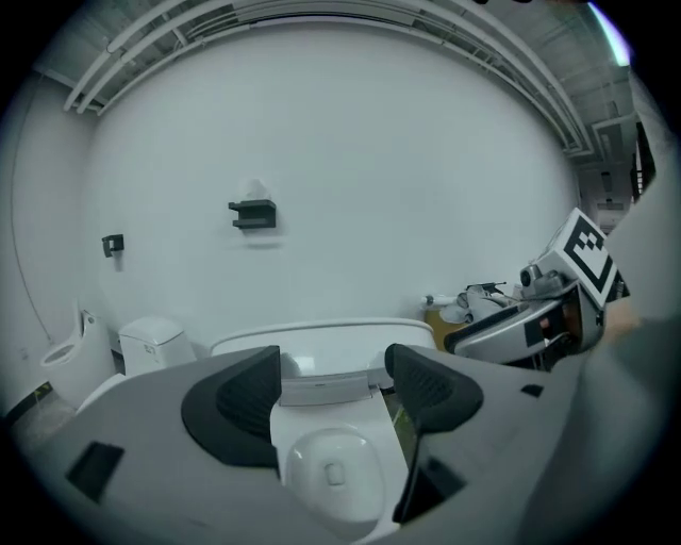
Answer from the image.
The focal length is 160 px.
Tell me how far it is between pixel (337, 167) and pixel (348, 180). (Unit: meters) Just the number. 0.073
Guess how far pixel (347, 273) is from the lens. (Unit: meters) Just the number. 0.706
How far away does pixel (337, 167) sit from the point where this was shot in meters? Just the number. 0.620
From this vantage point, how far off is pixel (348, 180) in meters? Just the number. 0.634
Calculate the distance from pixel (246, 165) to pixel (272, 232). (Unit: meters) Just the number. 0.335
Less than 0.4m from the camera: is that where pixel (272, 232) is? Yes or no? no
